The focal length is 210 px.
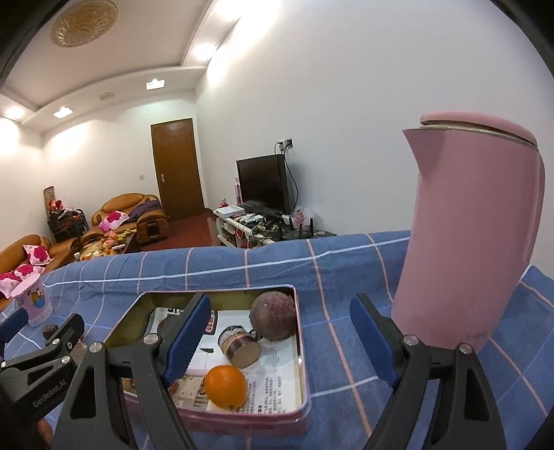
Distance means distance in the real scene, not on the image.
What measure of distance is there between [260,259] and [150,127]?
4.54m

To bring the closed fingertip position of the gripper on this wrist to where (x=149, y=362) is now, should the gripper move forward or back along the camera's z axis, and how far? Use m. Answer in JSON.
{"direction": "back", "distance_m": 0.073}

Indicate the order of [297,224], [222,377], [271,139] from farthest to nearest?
[271,139] → [297,224] → [222,377]

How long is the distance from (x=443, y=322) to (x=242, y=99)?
8.225ft

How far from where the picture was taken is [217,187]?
3.44 m

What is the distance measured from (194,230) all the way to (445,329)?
3.63m

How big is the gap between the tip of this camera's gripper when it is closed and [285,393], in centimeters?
9.8

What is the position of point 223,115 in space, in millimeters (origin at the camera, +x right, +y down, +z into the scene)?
(-752, -1684, 2500)

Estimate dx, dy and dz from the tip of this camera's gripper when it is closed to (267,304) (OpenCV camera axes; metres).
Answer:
(-0.012, 0.029, 0.074)

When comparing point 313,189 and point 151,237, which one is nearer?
point 313,189

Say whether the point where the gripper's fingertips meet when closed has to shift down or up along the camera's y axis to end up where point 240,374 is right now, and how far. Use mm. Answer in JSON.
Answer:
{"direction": "down", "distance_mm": 75}

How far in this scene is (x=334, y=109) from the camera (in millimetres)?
1087

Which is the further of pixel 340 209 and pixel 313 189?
pixel 313 189

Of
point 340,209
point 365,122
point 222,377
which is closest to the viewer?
point 222,377

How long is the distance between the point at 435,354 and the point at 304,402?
8.2 centimetres

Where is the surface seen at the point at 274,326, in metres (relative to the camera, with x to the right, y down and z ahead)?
(-0.004, 0.086, 0.195)

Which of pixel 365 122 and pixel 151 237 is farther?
pixel 151 237

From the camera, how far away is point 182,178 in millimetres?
3946

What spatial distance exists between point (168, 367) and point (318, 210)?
4.880 ft

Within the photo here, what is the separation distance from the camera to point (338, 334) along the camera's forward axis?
0.21 meters

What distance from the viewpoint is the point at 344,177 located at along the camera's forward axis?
121.0 centimetres

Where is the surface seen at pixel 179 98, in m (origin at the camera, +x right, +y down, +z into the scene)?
(-2.102, -2.953, 3.414)

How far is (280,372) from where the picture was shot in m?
0.17

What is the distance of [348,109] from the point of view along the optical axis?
1005 mm

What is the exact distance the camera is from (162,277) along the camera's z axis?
0.28 m

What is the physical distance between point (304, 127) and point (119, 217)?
3.15 m

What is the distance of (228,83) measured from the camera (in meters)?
2.16
